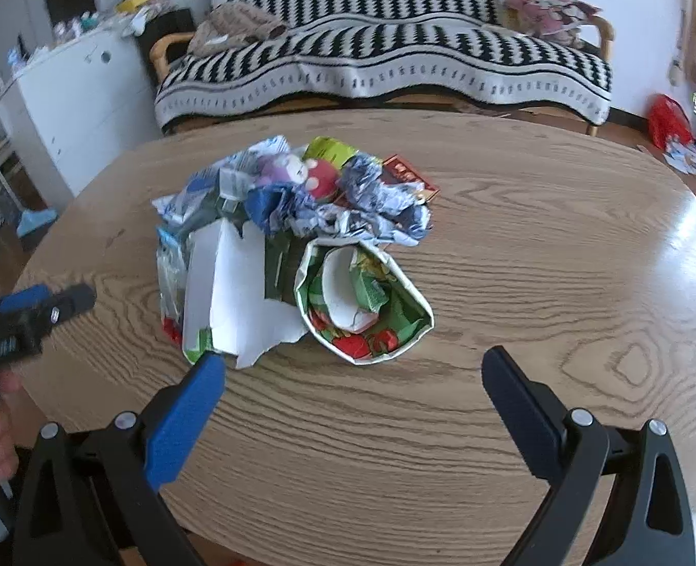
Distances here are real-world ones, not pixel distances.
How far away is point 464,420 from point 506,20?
56.98 inches

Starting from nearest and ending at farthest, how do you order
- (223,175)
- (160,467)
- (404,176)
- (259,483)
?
(160,467), (259,483), (223,175), (404,176)

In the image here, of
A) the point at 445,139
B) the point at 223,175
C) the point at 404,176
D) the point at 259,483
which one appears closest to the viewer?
the point at 259,483

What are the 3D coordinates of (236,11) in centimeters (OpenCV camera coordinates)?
(-50.4, -118.5, 93.7)

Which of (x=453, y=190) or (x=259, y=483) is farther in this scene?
(x=453, y=190)

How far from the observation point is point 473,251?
0.831 ft

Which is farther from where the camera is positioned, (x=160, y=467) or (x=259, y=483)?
(x=259, y=483)

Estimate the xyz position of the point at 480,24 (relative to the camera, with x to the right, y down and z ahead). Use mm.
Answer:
(555, -1074, 902)

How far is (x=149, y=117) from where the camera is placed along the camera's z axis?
1.330m

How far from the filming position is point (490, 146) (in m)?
0.348

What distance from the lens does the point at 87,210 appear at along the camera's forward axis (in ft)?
1.371

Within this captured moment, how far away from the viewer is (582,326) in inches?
7.68

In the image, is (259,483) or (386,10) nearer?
(259,483)

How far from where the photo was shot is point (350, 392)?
198mm

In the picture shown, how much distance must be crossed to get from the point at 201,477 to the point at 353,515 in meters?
0.104

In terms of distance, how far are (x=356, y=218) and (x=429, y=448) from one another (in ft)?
0.509

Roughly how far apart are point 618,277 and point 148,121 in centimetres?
197.3

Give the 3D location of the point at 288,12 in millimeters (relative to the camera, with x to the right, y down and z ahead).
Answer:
(-274, -1191, 1001)

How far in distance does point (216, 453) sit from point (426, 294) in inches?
7.58

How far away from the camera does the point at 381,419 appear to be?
18.5 cm

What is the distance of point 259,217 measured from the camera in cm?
21.8

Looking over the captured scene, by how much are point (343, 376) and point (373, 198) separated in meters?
0.123

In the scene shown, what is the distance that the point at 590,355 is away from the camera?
18.0 centimetres
